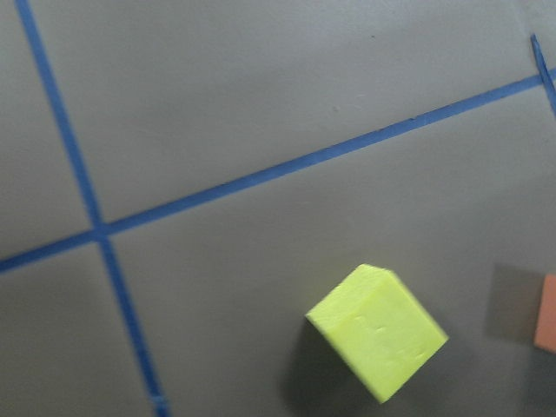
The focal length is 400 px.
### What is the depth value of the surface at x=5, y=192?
The distance from the camera to the surface at x=5, y=192 is 0.30 m.

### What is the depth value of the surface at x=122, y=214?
The distance from the camera to the surface at x=122, y=214 is 0.31 m.

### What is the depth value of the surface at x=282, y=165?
The distance from the camera to the surface at x=282, y=165 is 0.32 m.

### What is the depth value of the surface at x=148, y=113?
The distance from the camera to the surface at x=148, y=113 is 0.31 m.

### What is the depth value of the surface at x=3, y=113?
The distance from the camera to the surface at x=3, y=113 is 0.30 m.

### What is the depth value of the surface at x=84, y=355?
The distance from the camera to the surface at x=84, y=355 is 0.30 m.

